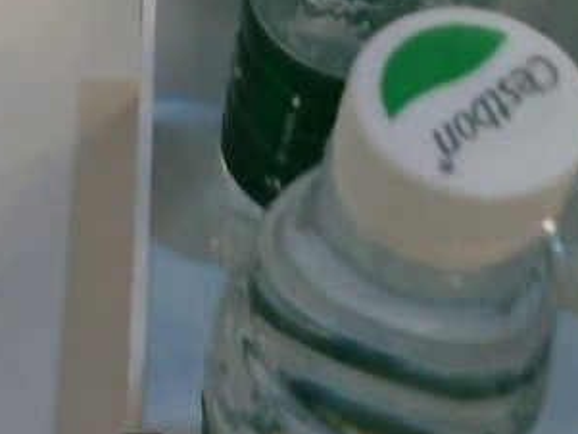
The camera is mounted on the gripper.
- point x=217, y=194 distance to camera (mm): 373
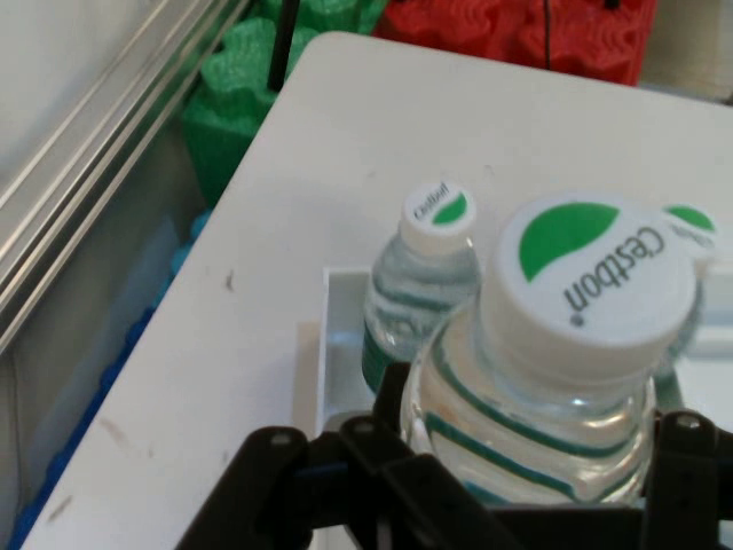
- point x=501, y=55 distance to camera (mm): 809
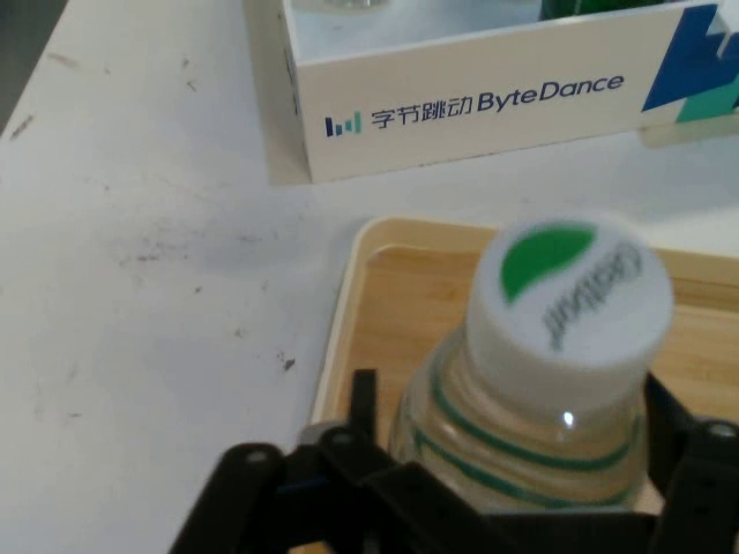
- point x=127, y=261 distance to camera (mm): 356
